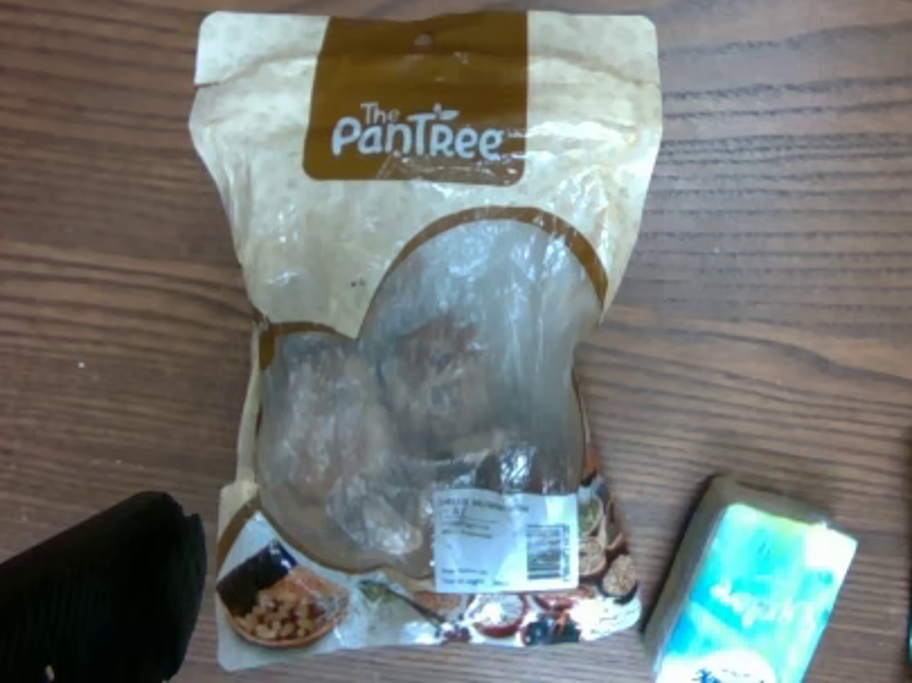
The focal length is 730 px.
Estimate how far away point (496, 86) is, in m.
0.23
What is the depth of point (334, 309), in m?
0.23
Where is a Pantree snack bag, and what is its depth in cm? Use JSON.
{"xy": [428, 149], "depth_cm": 22.7}
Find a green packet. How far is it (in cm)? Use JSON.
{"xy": [762, 557], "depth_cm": 25.3}
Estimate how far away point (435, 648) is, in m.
0.28
